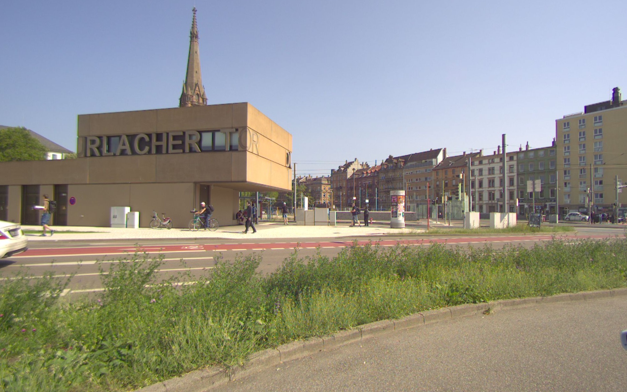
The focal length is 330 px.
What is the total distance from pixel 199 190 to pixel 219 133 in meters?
3.94

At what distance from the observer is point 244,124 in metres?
20.4

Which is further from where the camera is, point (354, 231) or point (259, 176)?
point (259, 176)

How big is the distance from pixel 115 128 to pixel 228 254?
1772 centimetres

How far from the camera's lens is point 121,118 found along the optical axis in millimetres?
22364

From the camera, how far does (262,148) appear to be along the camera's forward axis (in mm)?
22848

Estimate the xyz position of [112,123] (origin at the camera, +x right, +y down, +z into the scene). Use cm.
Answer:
(-1358, -470, 2259)

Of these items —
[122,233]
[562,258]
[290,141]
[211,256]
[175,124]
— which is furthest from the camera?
[290,141]

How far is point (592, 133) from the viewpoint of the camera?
73.4 m

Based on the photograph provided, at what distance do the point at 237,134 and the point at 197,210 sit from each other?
502 centimetres

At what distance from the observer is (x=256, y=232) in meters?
18.5

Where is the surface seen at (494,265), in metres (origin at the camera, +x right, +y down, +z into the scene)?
(3.28, 1.21, 5.97)

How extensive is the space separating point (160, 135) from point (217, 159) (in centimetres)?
436

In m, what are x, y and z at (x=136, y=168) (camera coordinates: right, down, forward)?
(-11.65, -1.73, 21.91)

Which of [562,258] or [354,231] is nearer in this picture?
[562,258]

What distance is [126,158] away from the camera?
2222 cm

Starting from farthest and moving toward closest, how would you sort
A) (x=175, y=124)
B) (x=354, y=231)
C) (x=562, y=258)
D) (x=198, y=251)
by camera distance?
(x=175, y=124) → (x=354, y=231) → (x=198, y=251) → (x=562, y=258)

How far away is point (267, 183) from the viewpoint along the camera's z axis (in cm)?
2411

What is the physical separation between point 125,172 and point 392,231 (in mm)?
17796

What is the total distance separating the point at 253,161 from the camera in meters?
21.5

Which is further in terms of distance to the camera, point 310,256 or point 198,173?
point 198,173

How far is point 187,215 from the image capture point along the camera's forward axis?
21.0 m

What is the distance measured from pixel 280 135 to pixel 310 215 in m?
6.88
